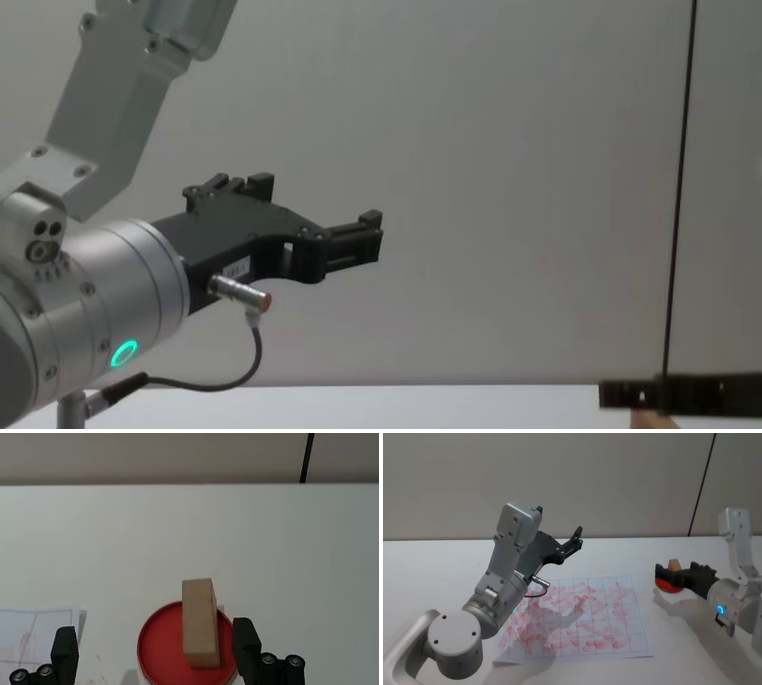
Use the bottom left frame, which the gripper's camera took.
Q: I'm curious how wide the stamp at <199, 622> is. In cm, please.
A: About 2.2 cm across.
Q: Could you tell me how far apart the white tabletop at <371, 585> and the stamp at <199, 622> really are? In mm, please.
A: Looks like 136 mm.
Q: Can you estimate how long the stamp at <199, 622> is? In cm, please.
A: Roughly 5.8 cm at its longest.
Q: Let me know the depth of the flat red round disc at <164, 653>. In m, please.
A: Somewhere near 0.255 m.
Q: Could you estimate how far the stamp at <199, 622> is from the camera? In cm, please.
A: The camera is 23.2 cm from the stamp at <199, 622>.
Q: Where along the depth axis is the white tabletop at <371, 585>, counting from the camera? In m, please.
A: I'd estimate 0.266 m.
